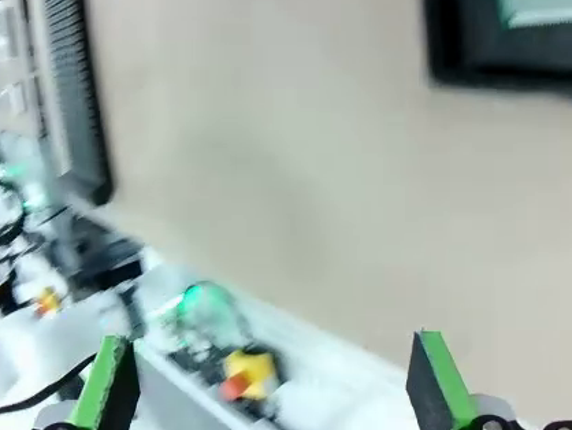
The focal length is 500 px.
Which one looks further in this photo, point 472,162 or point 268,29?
point 268,29

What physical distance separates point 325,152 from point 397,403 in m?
0.41

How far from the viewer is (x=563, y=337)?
0.30 metres

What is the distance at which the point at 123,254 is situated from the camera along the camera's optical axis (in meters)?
2.15

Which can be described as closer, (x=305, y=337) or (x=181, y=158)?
(x=181, y=158)

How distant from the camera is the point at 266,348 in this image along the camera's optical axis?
2.880 ft

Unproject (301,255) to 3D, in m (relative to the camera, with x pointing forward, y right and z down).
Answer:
(0.490, 0.016, 0.040)

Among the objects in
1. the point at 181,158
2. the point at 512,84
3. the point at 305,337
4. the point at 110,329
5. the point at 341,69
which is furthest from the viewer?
the point at 110,329

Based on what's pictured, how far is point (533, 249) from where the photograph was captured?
30.4 centimetres

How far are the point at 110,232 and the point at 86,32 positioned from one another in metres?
1.73

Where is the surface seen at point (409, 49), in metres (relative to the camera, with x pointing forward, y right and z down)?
(0.330, 0.089, -0.117)

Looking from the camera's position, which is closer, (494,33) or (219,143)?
(494,33)

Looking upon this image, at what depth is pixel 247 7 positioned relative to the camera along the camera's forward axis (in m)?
0.44

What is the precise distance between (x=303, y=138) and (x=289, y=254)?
4.97 inches

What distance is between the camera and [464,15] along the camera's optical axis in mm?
276

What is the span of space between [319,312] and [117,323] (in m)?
0.59

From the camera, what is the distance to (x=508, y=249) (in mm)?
319

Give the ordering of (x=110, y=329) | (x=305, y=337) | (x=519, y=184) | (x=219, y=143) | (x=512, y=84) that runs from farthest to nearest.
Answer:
(x=110, y=329), (x=305, y=337), (x=219, y=143), (x=519, y=184), (x=512, y=84)

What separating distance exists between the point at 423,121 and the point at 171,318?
0.79 m

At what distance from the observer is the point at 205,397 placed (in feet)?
3.40

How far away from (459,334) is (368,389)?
1.148 feet

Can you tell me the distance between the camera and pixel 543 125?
0.27 metres

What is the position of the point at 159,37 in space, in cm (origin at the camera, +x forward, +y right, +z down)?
(56.0, -15.2, -21.6)
